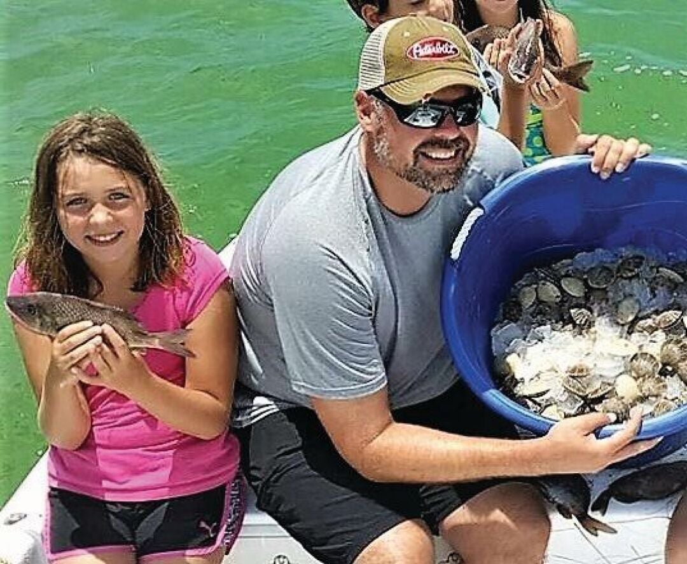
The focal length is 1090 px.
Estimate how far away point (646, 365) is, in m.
2.178
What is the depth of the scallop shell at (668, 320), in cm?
226.4
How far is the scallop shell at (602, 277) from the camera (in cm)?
240.2
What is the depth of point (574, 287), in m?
2.393
